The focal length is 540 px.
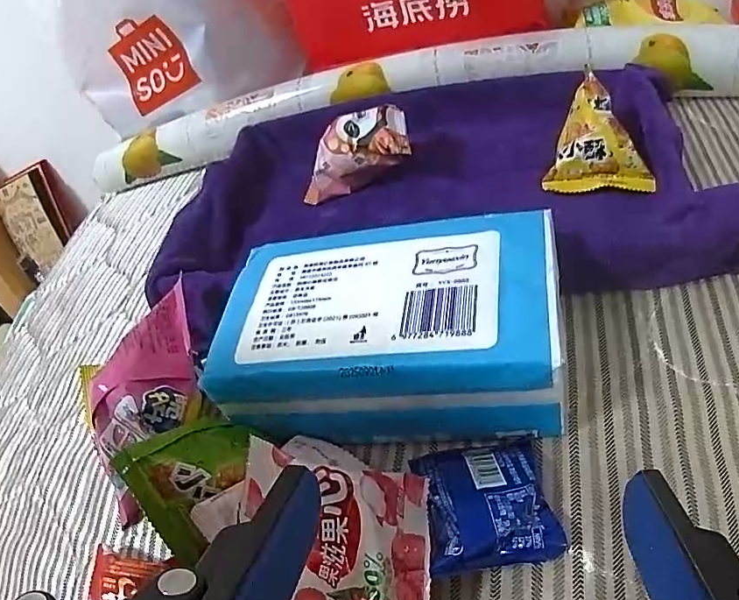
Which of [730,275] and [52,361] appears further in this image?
[52,361]

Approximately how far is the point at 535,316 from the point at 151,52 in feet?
1.532

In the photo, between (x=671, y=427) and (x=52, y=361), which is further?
(x=52, y=361)

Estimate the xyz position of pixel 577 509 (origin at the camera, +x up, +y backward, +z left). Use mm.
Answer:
(-83, -191, -81)

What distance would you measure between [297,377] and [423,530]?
78 mm

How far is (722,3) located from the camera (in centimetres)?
42.0

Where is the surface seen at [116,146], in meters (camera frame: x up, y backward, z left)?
(0.168, -0.532, 0.283)

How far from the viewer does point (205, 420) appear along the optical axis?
23.0 centimetres

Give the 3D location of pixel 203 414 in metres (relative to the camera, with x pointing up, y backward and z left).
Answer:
(-0.055, -0.256, 0.084)

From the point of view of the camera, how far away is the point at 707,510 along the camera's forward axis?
169 mm

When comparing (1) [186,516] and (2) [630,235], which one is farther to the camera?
(2) [630,235]

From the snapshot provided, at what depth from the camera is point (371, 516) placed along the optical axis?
0.179 metres

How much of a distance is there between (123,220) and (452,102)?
0.343 meters

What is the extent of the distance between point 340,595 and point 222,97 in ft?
1.507

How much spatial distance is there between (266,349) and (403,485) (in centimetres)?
8.0

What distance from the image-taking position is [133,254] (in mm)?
456

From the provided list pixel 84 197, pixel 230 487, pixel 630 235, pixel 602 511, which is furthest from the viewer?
pixel 84 197

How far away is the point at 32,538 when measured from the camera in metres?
0.272

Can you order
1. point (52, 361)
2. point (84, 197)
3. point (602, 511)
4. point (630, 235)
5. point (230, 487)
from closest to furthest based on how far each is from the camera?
1. point (602, 511)
2. point (230, 487)
3. point (630, 235)
4. point (52, 361)
5. point (84, 197)

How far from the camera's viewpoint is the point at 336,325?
0.222 meters

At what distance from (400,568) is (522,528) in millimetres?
47

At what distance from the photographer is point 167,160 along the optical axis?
513 mm

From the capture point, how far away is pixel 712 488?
6.87 inches
